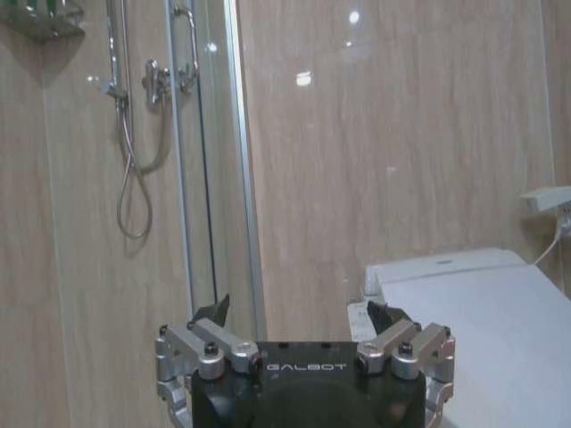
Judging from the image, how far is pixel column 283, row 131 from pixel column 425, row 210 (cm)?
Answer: 54.3 centimeters
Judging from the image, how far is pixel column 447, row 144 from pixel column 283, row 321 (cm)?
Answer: 73.2 centimeters
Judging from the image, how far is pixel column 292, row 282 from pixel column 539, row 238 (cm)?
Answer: 81.2 centimeters
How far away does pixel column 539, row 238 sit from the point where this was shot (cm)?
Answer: 91.4 centimeters
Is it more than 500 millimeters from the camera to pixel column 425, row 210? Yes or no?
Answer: yes
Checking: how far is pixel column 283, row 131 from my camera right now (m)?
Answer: 1.069 meters
